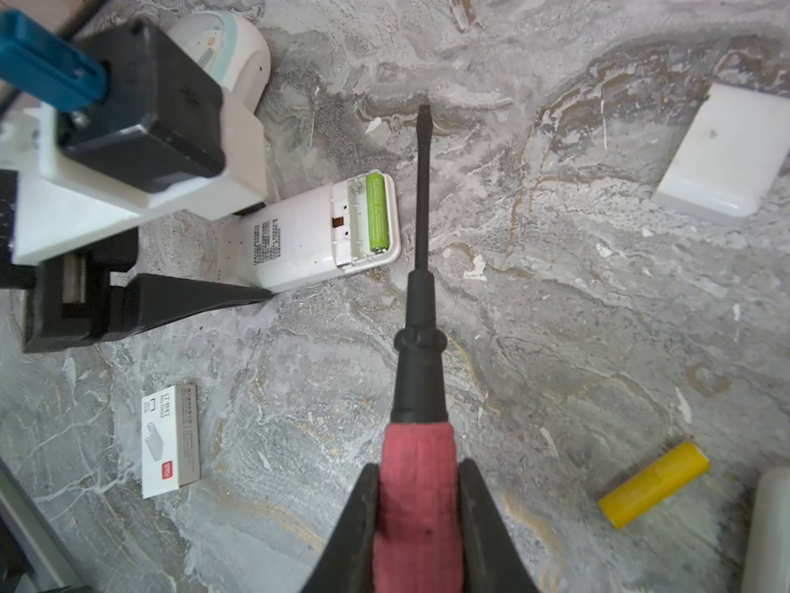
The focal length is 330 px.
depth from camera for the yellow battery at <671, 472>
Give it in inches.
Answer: 4.9 inches
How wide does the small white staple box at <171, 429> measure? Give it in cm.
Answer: 3.4 centimeters
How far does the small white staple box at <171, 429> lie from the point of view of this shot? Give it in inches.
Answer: 8.0 inches
